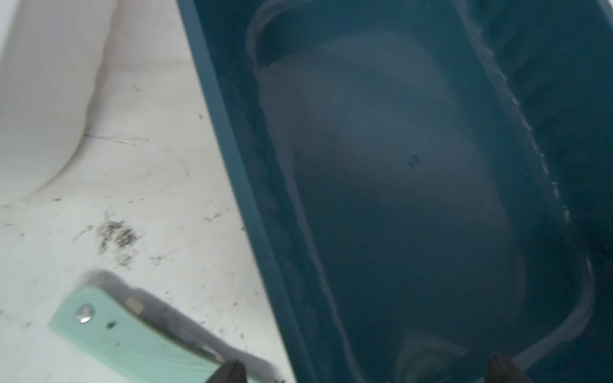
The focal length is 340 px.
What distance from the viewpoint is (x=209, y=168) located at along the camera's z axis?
0.599 ft

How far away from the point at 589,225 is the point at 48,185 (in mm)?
273

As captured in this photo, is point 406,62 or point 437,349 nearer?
point 437,349

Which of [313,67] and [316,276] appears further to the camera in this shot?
[313,67]

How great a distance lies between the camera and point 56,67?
151mm

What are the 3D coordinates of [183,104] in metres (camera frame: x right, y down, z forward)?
(-0.061, -0.042, 0.190)

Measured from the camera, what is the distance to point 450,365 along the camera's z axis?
0.524 feet

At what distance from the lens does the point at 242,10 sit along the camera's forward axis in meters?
0.186

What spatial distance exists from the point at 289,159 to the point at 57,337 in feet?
0.400

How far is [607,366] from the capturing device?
136 millimetres

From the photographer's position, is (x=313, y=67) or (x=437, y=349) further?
(x=313, y=67)

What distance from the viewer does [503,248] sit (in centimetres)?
17.0

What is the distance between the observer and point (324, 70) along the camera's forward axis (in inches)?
7.46

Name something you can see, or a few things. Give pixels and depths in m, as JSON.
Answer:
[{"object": "mint knives", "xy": [118, 343], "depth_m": 0.159}]

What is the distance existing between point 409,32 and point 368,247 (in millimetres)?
121

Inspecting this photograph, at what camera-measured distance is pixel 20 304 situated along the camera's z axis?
17.1 centimetres

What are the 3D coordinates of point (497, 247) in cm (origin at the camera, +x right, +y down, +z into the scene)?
(10.3, 2.8, 17.0)

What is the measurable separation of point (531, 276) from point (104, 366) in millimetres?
206
